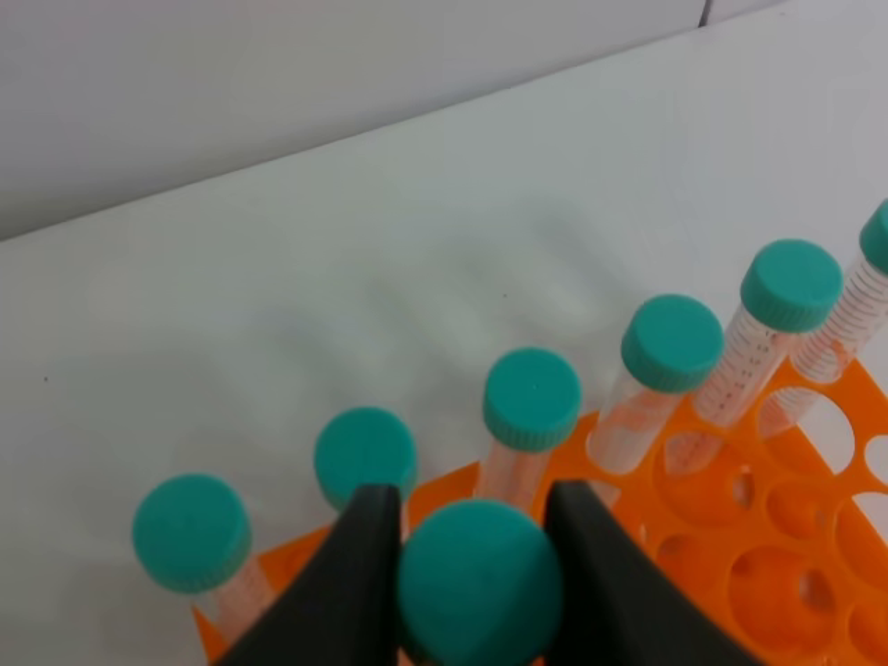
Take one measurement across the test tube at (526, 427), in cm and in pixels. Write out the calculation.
Real span ≈ 1.8 cm
Opposite edges: (484, 421), (569, 435)
Span in pixels = √((569 − 484)² + (435 − 421)²) = 86 px
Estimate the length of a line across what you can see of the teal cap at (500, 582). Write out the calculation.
Real span ≈ 1.9 cm
Opposite edges: (397, 582), (562, 582)
Span in pixels = 562 − 397 = 165 px
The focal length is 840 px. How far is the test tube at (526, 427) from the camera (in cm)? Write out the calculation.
Depth = focal length × real span / span in pixels = 840 × 1.8 / 86 = 17.6 cm
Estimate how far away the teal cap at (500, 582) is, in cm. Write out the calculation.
Depth = focal length × real span / span in pixels = 840 × 1.9 / 165 = 9.7 cm
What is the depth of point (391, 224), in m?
0.341
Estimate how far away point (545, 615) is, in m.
0.094
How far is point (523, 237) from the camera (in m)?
0.336
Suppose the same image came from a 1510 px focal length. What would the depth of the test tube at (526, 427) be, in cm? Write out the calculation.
Depth = focal length × real span / span in pixels = 1510 × 1.8 / 86 = 31.6 cm
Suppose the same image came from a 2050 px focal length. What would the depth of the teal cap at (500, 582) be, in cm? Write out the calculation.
Depth = focal length × real span / span in pixels = 2050 × 1.9 / 165 = 23.6 cm
